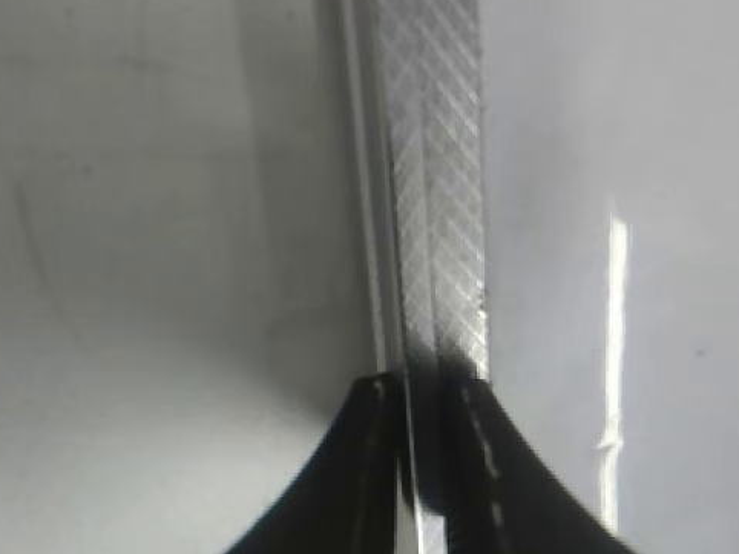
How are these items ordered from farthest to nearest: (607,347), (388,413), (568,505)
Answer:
1. (607,347)
2. (388,413)
3. (568,505)

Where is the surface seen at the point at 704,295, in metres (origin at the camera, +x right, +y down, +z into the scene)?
(0.061, 0.003, 0.137)

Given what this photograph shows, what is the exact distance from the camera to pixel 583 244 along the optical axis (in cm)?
12.5

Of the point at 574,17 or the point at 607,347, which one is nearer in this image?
the point at 574,17

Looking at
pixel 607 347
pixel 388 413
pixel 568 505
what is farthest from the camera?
pixel 607 347

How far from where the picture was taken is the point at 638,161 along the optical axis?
12.2 centimetres

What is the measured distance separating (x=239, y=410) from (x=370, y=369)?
2.1 cm

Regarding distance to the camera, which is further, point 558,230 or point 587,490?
point 587,490

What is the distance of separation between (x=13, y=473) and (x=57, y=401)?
1.2cm

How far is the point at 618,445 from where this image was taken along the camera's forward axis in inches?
5.61

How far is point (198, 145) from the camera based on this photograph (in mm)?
101

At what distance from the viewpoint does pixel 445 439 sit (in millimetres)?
113

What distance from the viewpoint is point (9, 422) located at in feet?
0.35

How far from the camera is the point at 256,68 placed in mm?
100

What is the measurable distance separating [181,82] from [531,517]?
0.07 m

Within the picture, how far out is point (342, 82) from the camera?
104 mm

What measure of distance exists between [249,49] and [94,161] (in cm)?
2.5

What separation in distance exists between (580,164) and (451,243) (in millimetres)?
28

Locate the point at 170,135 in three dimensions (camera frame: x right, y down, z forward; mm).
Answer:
(-26, -19, 99)

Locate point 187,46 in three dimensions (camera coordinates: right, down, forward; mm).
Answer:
(-23, -30, 97)

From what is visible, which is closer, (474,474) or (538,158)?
(474,474)

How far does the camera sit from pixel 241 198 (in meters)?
0.11

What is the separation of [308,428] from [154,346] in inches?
1.15
